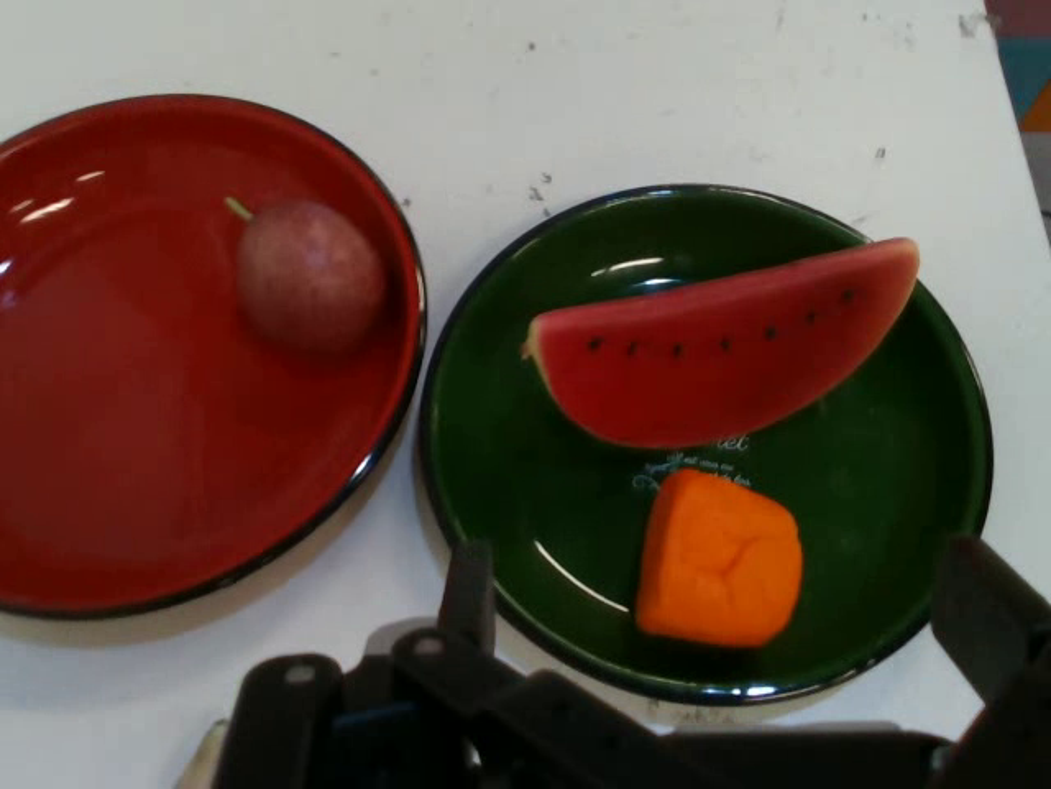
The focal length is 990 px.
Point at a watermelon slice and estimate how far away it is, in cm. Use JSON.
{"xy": [723, 352], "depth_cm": 38.1}
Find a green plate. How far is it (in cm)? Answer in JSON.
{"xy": [495, 495], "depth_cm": 41.0}
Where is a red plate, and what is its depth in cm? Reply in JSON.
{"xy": [133, 477], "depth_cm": 42.4}
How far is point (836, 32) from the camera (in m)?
0.523
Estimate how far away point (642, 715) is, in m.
0.380
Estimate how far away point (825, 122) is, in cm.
49.8
